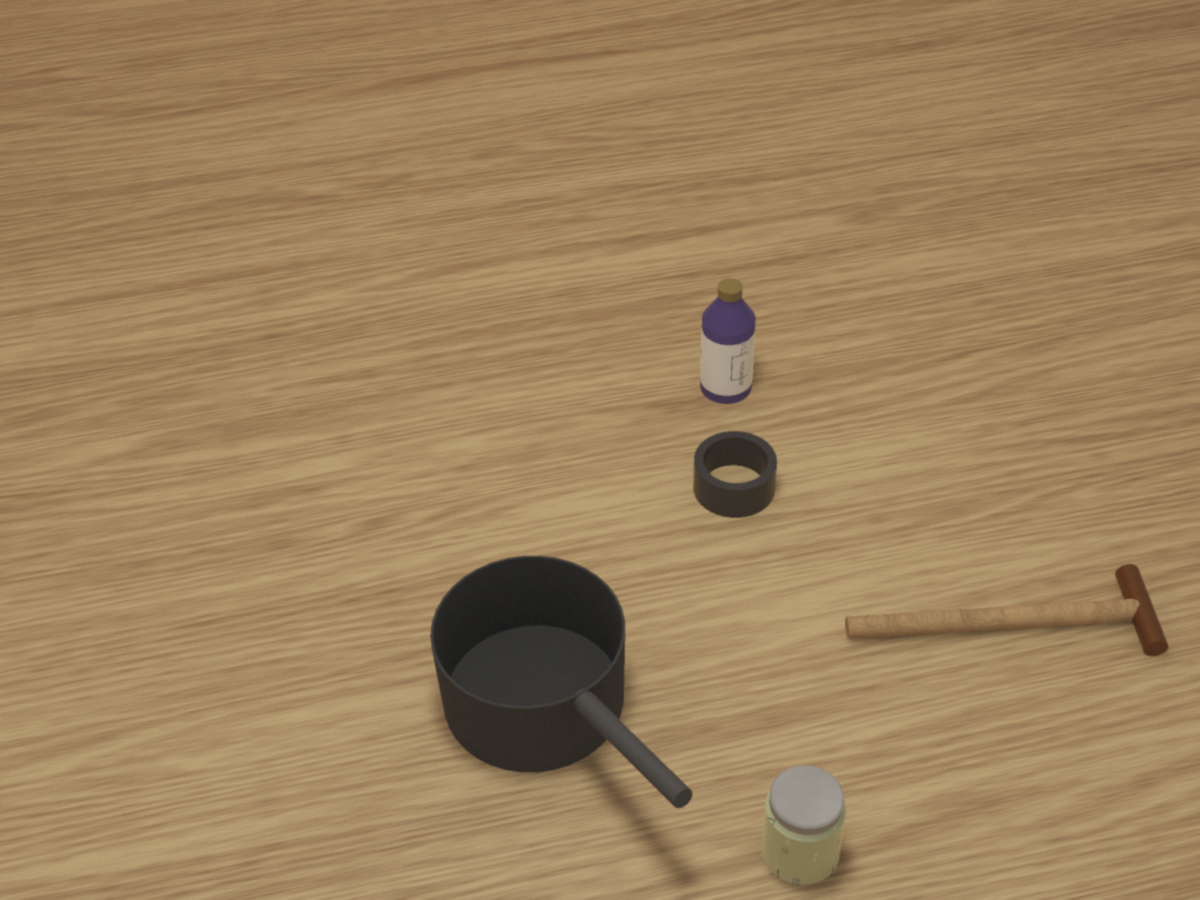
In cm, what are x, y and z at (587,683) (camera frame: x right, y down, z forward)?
(-1.3, 25.1, 175.4)

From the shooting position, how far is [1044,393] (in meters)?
2.066

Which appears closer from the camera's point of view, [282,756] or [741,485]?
[282,756]

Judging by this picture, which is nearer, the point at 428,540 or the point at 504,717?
the point at 504,717

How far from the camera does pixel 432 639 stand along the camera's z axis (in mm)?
1660

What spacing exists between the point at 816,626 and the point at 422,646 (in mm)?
437

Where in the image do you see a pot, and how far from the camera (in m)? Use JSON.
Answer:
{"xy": [538, 659], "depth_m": 1.779}

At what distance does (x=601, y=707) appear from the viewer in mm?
1590

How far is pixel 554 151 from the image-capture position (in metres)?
2.468

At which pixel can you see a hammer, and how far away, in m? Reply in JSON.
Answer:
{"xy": [1028, 616], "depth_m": 1.782}

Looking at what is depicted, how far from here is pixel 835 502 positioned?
1940mm

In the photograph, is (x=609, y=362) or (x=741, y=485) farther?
(x=609, y=362)

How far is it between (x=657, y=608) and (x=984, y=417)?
1.683ft

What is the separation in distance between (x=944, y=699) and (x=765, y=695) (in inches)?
7.47

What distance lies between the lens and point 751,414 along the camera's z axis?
2.051 metres

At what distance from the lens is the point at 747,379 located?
6.727ft

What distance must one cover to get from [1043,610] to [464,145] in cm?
117.4

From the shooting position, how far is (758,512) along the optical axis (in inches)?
75.99

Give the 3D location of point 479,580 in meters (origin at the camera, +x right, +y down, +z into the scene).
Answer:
(-0.128, 0.139, 1.736)
